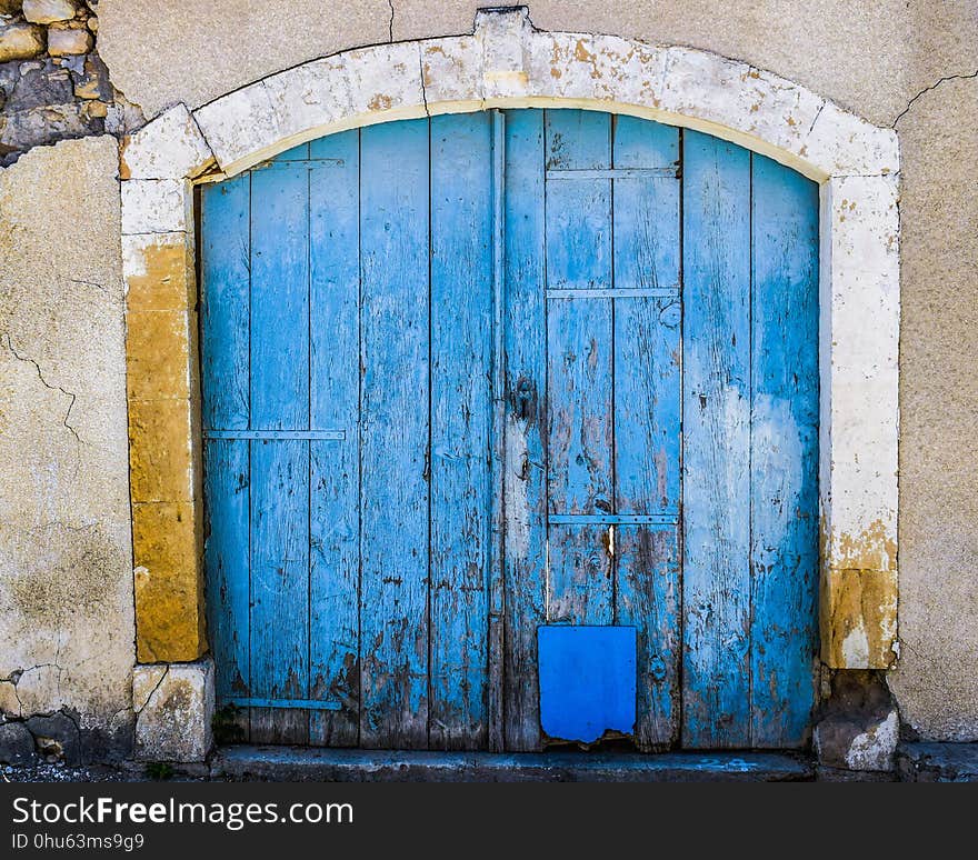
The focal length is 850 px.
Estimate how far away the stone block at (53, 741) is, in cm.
265.0
